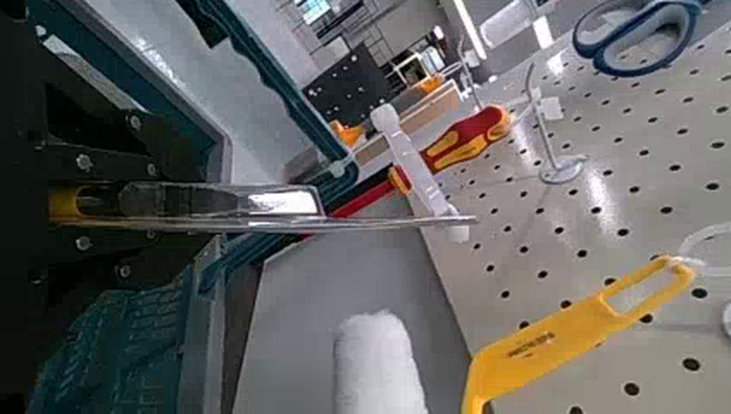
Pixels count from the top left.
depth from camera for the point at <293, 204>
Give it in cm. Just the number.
11.9
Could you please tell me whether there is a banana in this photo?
No, there is no banana in view.
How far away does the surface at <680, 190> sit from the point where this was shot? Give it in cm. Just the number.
24.5
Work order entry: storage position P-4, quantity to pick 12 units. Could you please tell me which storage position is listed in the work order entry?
The listed storage position is P-4.
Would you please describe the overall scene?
The view shows a workspace with a pale perforated panel on the right, where a few hand tools are placed or hung. Teal plastic crate-like parts and dark hardware fill the left side, and a white cylindrical item sits near the bottom. An indoor room with bright ceiling lights is visible in the background.
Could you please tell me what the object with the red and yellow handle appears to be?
It appears to be a screwdriver with a red shaft.
